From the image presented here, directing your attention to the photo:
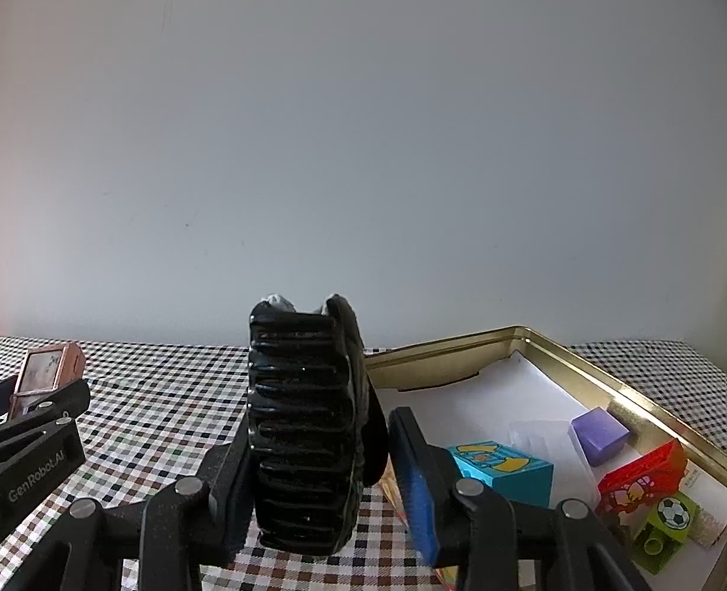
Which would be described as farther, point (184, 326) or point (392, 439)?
point (184, 326)

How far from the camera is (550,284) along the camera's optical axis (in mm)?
394

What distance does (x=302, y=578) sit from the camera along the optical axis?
0.142 meters

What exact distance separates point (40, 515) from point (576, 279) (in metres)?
0.564

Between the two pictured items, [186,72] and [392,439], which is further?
[186,72]

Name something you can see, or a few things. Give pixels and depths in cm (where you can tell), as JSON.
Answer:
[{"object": "purple block", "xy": [599, 430], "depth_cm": 21.7}, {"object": "green block", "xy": [670, 525]}, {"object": "copper-framed box", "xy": [46, 374], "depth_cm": 15.0}, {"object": "teal block", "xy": [501, 469], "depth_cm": 14.7}, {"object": "red block", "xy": [644, 475]}, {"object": "open gold tin", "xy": [441, 356], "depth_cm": 31.0}]

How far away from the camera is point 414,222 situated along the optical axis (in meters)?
0.372

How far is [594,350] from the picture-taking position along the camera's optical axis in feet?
1.303

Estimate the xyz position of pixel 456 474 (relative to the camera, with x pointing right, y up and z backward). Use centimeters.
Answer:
(2.4, -4.4, -8.1)

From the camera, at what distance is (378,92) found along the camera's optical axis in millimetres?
330

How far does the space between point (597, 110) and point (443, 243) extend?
26.4 centimetres

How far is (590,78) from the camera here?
0.315 meters

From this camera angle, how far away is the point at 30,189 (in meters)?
0.340

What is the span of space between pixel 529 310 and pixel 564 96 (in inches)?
10.19

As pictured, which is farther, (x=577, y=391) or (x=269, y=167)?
(x=269, y=167)

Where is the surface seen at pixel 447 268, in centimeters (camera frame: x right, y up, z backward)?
(9.1, 3.0, -38.8)

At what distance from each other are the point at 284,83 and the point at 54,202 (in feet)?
1.134

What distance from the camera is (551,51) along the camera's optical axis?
0.308 meters
